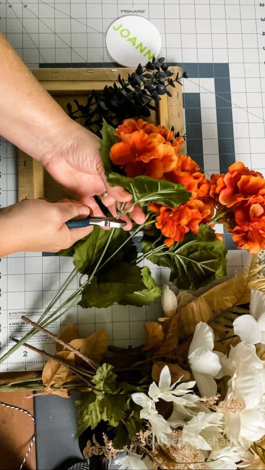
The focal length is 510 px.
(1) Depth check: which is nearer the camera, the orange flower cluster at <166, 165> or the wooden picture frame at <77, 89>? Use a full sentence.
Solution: Looking at the orange flower cluster at <166, 165> and the wooden picture frame at <77, 89>, what sits nearer the lens is the orange flower cluster.
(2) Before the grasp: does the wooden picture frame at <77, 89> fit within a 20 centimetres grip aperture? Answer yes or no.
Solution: No.
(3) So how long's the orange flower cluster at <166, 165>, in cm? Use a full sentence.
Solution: The longest side of the orange flower cluster at <166, 165> is approximately 16.2 centimetres.
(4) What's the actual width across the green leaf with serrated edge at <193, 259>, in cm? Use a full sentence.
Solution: The green leaf with serrated edge at <193, 259> measures 11.2 centimetres across.
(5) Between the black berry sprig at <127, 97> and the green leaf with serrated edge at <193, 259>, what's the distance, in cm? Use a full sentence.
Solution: The direct distance between the black berry sprig at <127, 97> and the green leaf with serrated edge at <193, 259> works out to 28.0 centimetres.
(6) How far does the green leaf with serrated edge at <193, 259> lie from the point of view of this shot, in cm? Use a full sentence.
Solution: From the look of it, the green leaf with serrated edge at <193, 259> is 75.7 centimetres from the camera.
